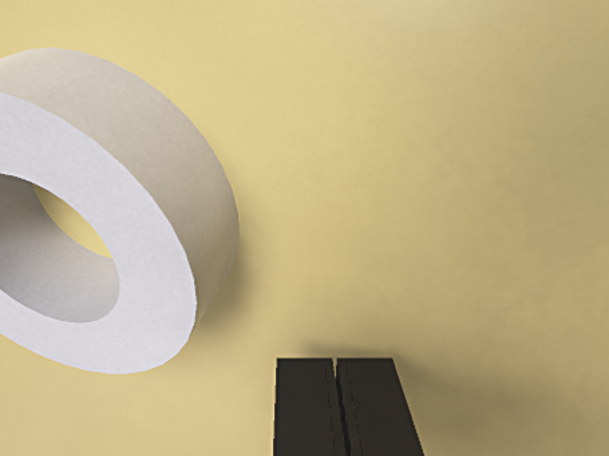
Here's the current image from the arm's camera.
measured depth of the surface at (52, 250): 10.6 cm
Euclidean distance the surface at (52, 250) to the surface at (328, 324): 6.0 cm
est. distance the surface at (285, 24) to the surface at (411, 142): 2.6 cm
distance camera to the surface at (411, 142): 7.7 cm
